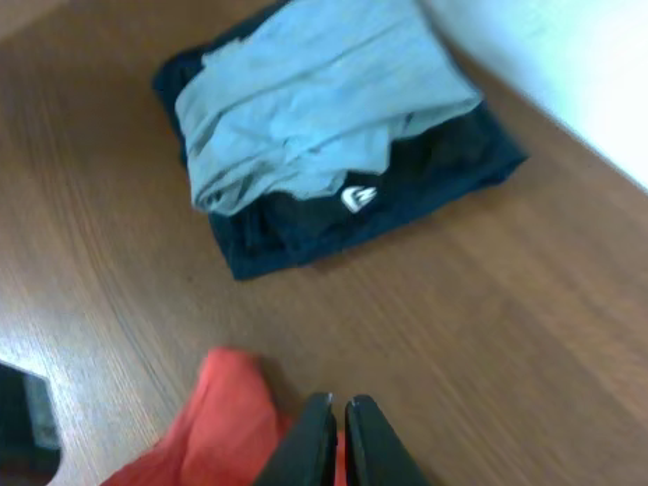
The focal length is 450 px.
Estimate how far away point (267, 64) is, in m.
0.366
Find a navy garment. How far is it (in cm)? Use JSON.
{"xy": [461, 158], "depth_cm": 35.2}
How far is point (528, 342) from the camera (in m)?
0.335
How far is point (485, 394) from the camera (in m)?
0.324
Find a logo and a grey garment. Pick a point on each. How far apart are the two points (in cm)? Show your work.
Logo: pixel (359, 196), depth: about 35.5 cm
Grey garment: pixel (340, 81), depth: about 34.6 cm
Difference across the image: about 8.8 cm
Depth difference = 35.5 - 34.6 = 0.9 cm
Distance = sqrt(difference across the image^2 + depth difference^2) = sqrt(8.8^2 + 0.9^2) = 8.8 cm
